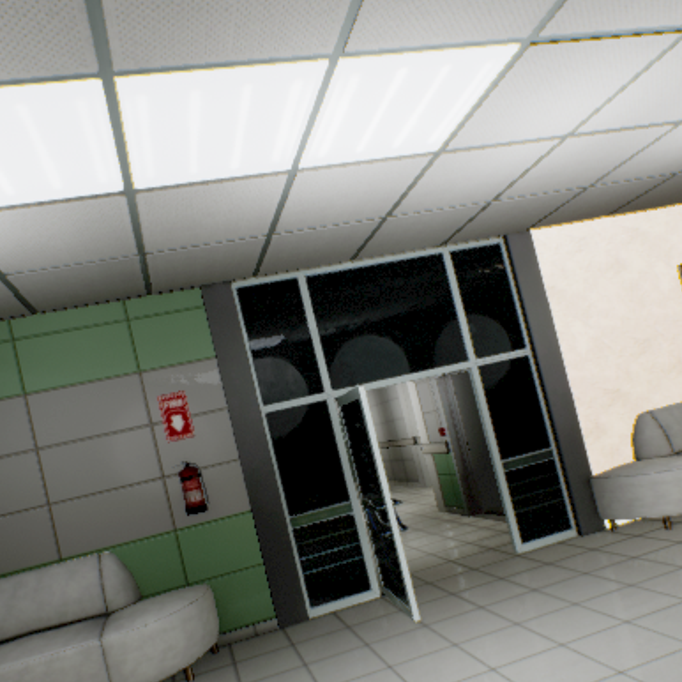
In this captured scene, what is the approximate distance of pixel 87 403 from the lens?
491 centimetres

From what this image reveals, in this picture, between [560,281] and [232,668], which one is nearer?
[232,668]

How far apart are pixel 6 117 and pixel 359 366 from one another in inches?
151

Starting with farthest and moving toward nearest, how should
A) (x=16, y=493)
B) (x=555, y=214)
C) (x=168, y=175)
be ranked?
1. (x=555, y=214)
2. (x=16, y=493)
3. (x=168, y=175)

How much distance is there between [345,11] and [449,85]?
94 cm

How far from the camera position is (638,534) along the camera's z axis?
5.55 metres

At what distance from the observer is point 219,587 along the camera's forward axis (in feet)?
15.9

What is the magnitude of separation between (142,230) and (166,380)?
1696 mm

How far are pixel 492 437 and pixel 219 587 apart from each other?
3.13m

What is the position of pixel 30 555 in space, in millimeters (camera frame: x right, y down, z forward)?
(-2688, 1860, 4491)

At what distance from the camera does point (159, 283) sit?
5020 millimetres

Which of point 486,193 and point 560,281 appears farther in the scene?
point 560,281

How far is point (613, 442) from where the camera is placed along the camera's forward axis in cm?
626

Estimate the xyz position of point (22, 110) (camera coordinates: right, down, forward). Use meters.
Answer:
(-1.37, -0.96, 2.48)

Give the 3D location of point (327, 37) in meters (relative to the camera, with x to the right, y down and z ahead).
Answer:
(-0.07, -1.26, 2.61)

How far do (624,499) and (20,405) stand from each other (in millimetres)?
5799

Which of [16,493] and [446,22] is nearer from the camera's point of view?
[446,22]

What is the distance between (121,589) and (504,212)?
4.84m

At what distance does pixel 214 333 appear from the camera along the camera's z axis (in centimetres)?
535

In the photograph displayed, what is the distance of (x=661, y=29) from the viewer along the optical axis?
3337 millimetres

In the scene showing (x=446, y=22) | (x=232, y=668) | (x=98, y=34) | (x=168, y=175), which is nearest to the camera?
(x=98, y=34)

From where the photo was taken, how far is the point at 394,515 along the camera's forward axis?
4.51 metres

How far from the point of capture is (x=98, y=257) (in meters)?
4.12
